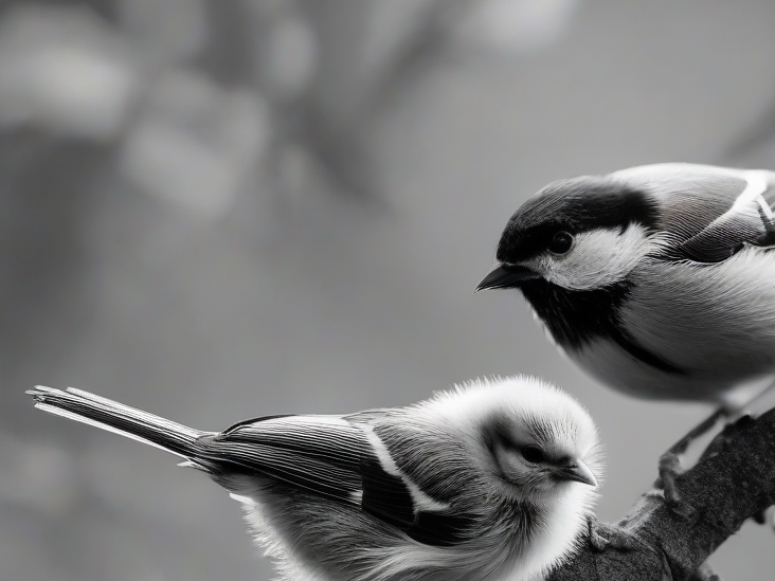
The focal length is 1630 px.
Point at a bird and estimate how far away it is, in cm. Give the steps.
Pixel: (400, 506)
Opposite edges: (36, 402), (574, 545)
Size in the image = √((574 − 36)² + (545 − 402)²) = 557 px
Actual size ≈ 11.3 cm
Depth = focal length × actual size / size in the image = 1630 × 11.3 / 557 = 33.1 cm
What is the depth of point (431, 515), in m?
0.33
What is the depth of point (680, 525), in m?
0.33
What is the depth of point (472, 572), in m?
0.33
